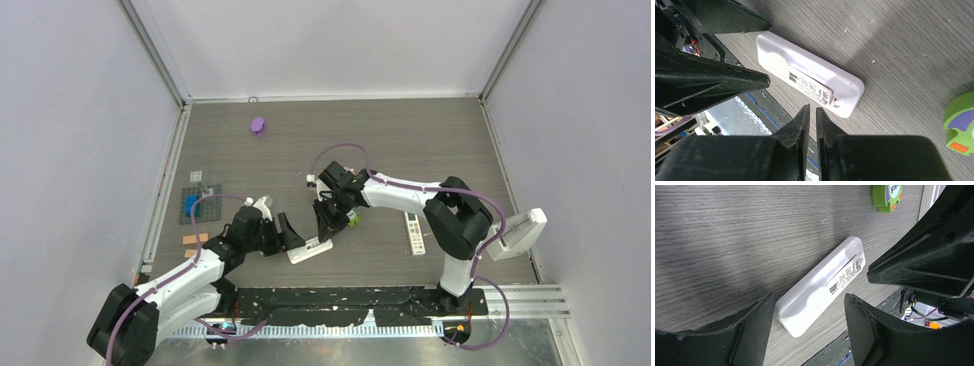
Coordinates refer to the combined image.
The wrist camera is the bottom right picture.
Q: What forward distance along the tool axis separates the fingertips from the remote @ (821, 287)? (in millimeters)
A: 15
